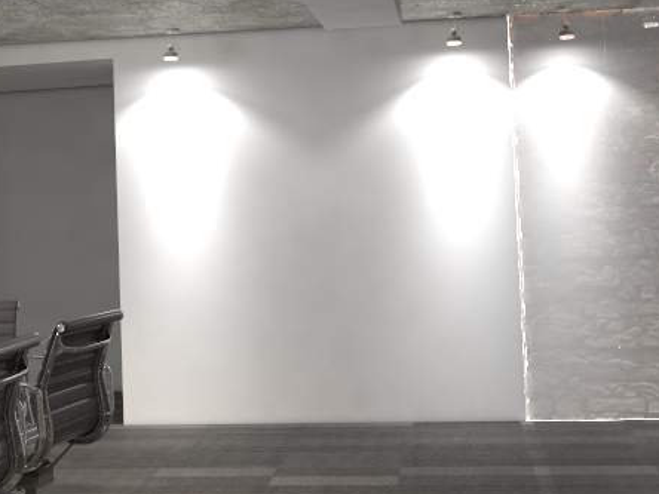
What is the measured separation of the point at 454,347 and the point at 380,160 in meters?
1.07

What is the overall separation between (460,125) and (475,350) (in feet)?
3.94

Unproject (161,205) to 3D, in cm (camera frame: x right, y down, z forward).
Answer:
(-93, -23, 725)

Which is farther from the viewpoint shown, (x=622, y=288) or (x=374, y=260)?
(x=374, y=260)

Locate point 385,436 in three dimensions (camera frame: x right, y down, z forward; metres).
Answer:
(0.27, 0.94, 6.72)

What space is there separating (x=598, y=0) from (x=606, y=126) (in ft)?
0.85

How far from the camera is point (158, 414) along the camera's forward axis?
287 inches

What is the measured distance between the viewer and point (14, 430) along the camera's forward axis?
3.65 metres

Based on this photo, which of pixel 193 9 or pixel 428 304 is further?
pixel 428 304

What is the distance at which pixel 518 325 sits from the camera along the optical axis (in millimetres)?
7083

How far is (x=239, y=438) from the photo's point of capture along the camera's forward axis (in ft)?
22.3

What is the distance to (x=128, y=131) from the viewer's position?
7253 millimetres

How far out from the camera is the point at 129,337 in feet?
23.9

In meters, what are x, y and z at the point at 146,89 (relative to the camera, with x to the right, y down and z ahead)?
(-1.02, -0.87, 7.24)

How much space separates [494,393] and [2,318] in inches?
117

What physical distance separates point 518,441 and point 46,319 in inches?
142

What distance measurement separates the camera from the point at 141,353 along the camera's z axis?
23.9 ft

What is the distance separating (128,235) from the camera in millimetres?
7274

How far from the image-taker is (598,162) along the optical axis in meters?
2.86

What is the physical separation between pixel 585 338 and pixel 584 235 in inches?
11.1

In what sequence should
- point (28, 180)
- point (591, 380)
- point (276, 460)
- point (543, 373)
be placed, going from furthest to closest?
1. point (28, 180)
2. point (276, 460)
3. point (543, 373)
4. point (591, 380)

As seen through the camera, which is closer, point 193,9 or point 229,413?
point 193,9

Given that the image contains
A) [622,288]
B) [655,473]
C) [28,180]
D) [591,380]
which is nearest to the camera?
[655,473]
